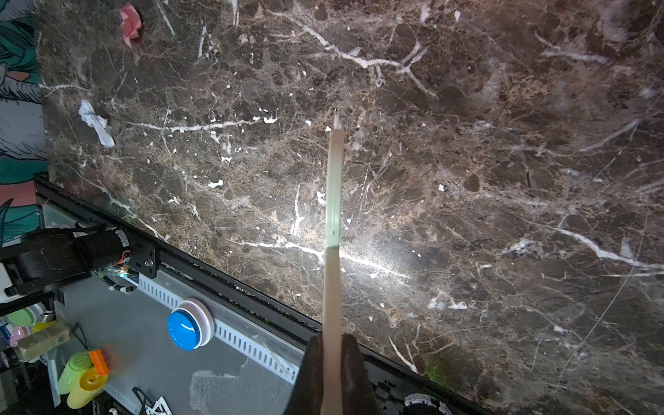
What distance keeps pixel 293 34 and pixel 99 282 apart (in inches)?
25.78

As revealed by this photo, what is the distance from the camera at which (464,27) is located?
0.228 meters

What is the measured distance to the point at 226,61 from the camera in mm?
323

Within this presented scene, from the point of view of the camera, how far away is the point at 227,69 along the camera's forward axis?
0.325 m

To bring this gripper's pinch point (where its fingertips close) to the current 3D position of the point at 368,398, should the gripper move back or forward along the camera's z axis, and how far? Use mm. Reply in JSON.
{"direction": "back", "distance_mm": 31}

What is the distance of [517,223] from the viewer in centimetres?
24.3

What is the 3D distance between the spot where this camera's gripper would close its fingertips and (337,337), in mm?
12

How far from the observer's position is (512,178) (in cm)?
23.7

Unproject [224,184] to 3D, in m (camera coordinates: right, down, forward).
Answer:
(-0.164, -0.045, 0.365)

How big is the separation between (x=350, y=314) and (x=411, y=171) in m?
0.200

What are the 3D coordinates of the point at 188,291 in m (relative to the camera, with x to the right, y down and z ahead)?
(-0.263, 0.132, 0.435)

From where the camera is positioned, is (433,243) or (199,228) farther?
(199,228)

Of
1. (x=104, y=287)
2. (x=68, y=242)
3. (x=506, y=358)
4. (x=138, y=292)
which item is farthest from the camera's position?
(x=104, y=287)

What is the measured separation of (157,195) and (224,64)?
0.252m

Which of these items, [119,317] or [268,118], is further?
[119,317]

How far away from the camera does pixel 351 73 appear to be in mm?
271

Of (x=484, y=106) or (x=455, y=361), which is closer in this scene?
(x=484, y=106)

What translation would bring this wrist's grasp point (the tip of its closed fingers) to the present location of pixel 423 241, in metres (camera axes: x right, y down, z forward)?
(0.114, -0.021, 0.185)

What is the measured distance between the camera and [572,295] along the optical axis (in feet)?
0.783

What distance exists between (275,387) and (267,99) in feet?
1.431

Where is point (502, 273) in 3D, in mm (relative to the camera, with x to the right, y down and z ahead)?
(191, 60, 257)

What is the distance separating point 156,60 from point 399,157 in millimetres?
399

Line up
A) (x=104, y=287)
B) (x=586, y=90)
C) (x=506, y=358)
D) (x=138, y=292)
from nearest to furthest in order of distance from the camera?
(x=586, y=90), (x=506, y=358), (x=138, y=292), (x=104, y=287)

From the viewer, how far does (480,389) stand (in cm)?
28.9

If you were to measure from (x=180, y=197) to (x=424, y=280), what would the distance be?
40.8 centimetres

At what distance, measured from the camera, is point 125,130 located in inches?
16.46

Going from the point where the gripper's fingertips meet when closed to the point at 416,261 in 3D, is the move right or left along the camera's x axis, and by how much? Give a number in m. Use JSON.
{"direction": "right", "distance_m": 0.108}
